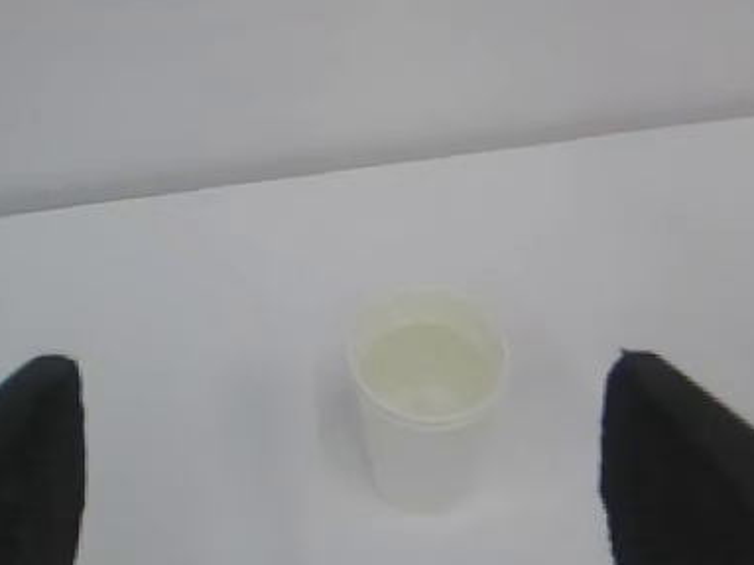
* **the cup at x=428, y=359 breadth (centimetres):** 6
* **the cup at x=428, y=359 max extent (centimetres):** 10
